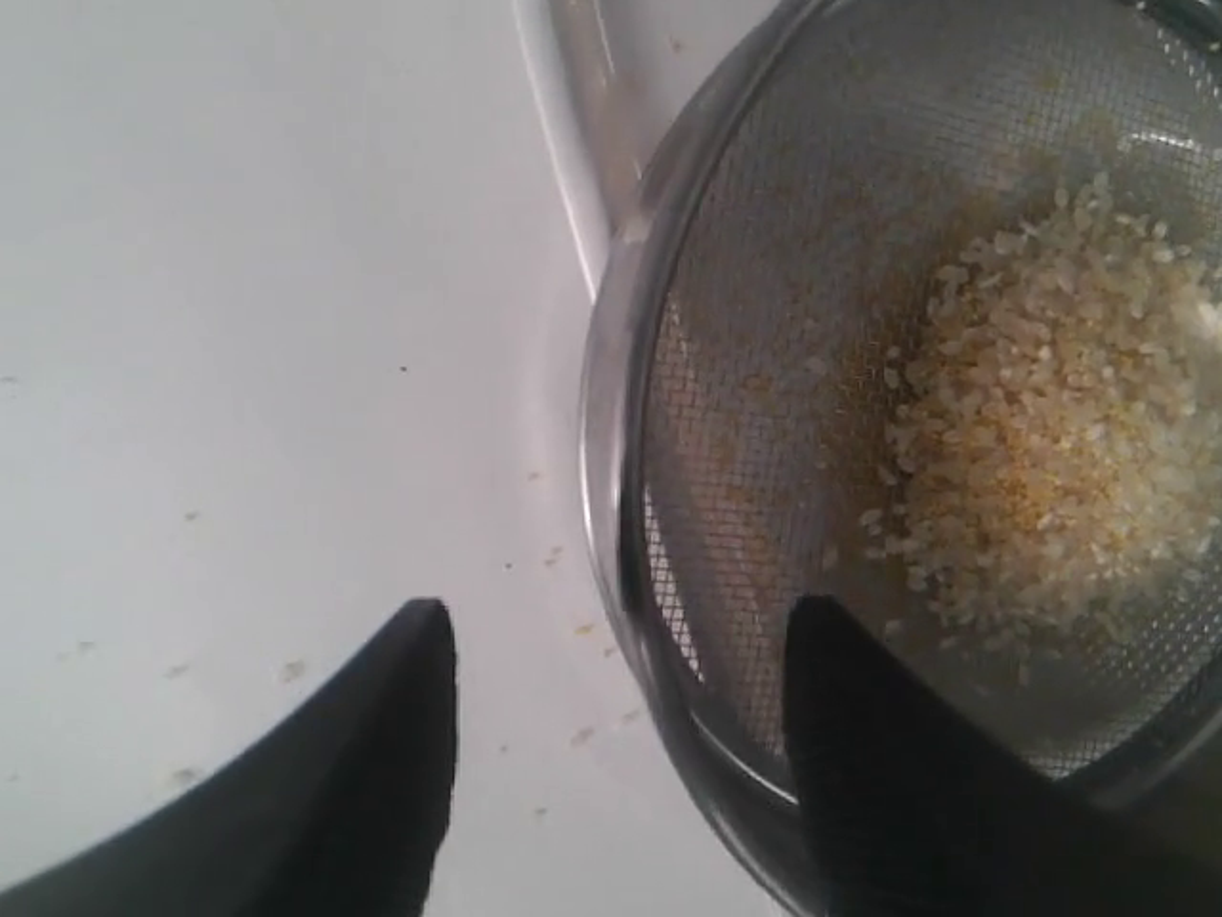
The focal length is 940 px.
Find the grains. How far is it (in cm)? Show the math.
Location: (1051, 459)
Endpoints: (904, 579), (1208, 284)
Size in the image = sqrt((1208 - 904)**2 + (579 - 284)**2) = 424 px
Real size ~ 9.6 cm
Depth = focal length * real size / size in the image = 940 * 9.6 / 424 = 21.3 cm
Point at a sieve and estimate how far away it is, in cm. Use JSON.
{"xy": [610, 383], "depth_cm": 19.7}
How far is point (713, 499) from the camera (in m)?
0.202
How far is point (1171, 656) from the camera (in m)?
0.223
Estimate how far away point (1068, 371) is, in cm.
20.1
